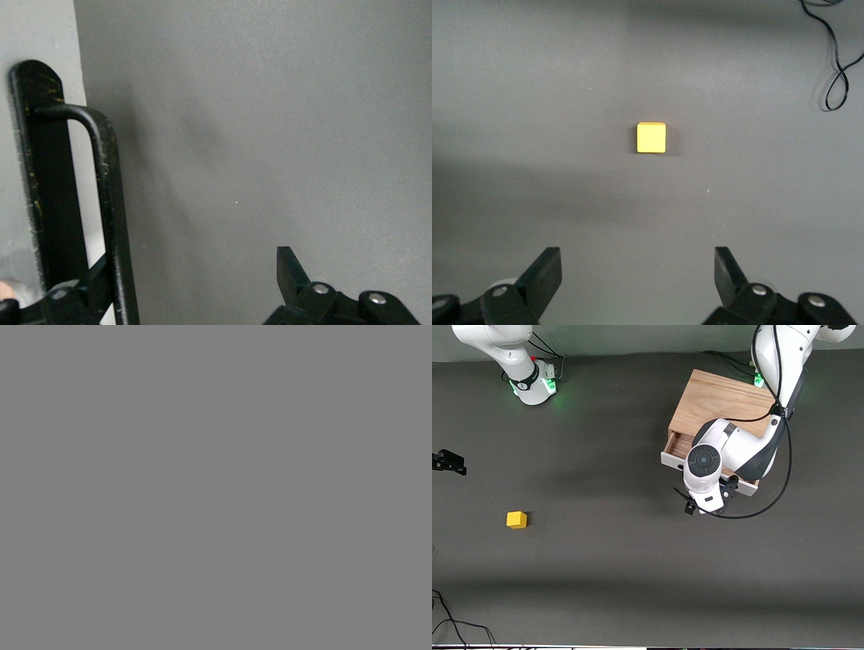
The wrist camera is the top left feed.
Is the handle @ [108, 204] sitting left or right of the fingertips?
left
